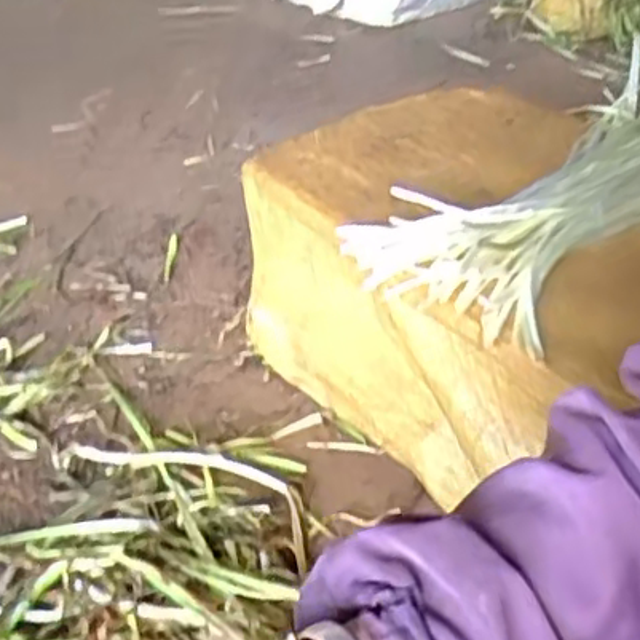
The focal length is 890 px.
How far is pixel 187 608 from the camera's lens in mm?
634

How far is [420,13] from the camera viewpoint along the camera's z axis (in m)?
1.72

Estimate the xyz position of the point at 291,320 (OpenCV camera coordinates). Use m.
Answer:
(-0.026, 0.000, 0.818)

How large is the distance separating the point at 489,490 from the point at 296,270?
49.8 centimetres

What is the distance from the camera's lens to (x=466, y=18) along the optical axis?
1.77 meters

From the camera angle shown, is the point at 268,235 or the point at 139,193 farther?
the point at 139,193

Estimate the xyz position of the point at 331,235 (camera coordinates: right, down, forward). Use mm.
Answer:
(10, -71, 752)

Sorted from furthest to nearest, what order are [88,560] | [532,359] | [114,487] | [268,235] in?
[268,235]
[114,487]
[88,560]
[532,359]

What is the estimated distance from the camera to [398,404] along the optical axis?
743 millimetres

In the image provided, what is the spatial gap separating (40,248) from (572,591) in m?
0.88

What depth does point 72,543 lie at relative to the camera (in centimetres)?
68.7

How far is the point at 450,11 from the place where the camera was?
1.77 meters

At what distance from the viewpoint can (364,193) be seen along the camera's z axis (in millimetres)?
767

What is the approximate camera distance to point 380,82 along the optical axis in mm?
1500

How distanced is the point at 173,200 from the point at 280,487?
53.3 cm

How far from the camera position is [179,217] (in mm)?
1126

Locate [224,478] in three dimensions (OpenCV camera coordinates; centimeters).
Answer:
(-8.0, 13.3, 75.0)

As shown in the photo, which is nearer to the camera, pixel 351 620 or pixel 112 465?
pixel 351 620

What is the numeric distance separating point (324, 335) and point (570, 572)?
1.670 ft

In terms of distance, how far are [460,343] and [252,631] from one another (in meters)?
0.25

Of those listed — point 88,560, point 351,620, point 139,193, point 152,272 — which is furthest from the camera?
point 139,193

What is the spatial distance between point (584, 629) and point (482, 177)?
58.8 cm

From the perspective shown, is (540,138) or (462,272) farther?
(540,138)
